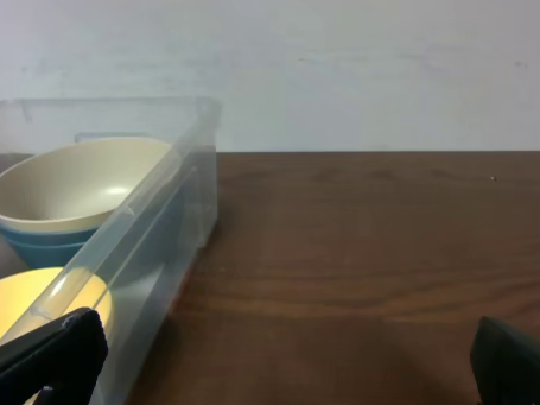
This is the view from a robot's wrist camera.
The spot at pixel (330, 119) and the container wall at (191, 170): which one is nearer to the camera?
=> container wall at (191, 170)
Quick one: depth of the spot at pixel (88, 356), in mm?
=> 90
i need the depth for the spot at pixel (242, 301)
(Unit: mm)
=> 342
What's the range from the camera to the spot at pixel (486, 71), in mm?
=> 526
